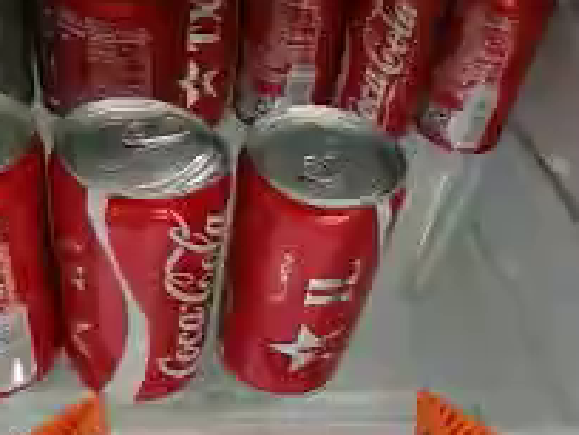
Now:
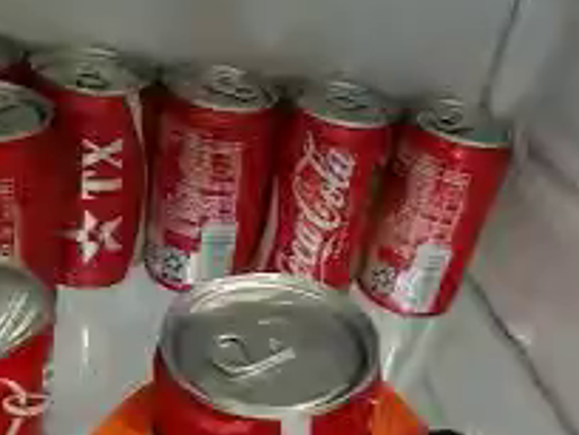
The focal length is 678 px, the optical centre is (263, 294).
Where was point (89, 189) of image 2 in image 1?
[194, 41]
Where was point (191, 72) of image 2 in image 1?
out of view
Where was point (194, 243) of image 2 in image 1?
[279, 88]
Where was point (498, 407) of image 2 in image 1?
[532, 234]
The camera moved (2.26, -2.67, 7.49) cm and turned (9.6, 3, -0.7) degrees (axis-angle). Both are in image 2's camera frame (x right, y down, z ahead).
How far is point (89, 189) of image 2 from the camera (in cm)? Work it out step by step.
In image 1: (194, 41)
Lens distortion: small
Without the rotation = (194, 41) rotated by (-9.6, -3, 0.7) degrees = (164, 162)
Disparity in x = 164 - 89 = 75 px
Pixels from centre = 164 - 263 = -99 px
Depth = (focal length * move right - pixels from centre * move ahead) / disparity = (678 * 2.26 - (-99) * 7.49) / 75 = (1532.28 - (-741.51)) / 75 = 2273.79 / 75 = 30.3 cm
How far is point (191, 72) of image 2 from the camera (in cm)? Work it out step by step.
In image 1: out of view, so can't triangulate
Depth by eye ~ 31.8 cm
